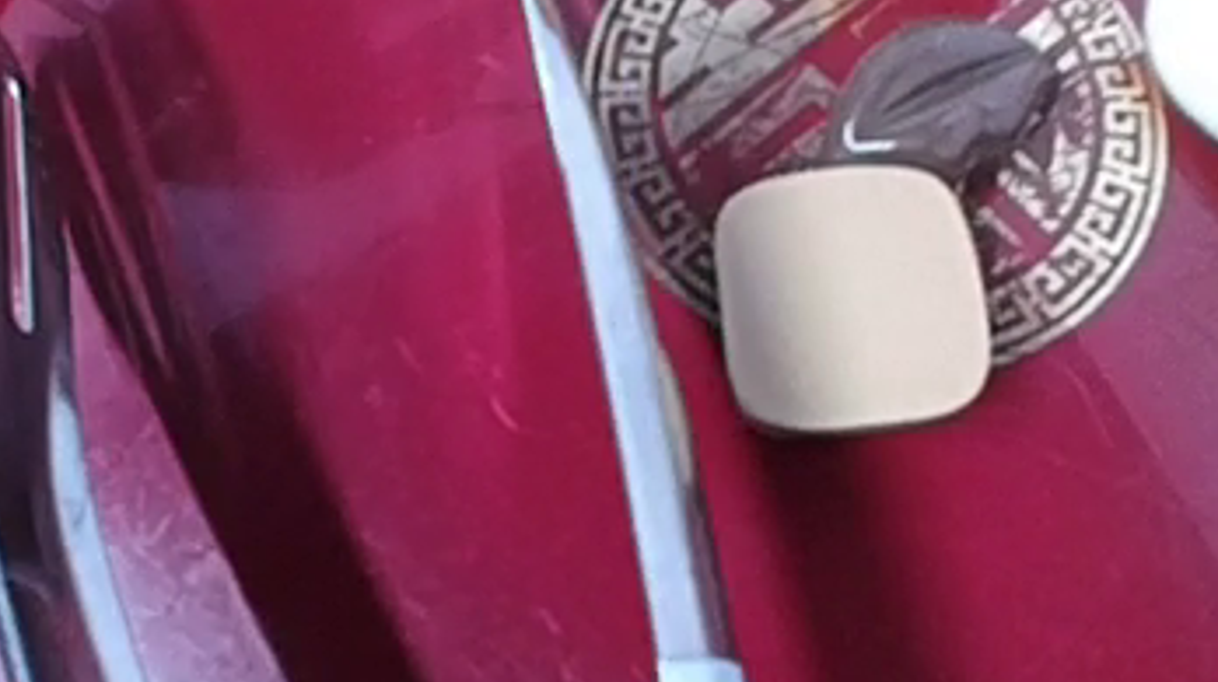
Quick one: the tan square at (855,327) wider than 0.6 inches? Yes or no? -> Yes
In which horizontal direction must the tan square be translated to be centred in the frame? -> Left
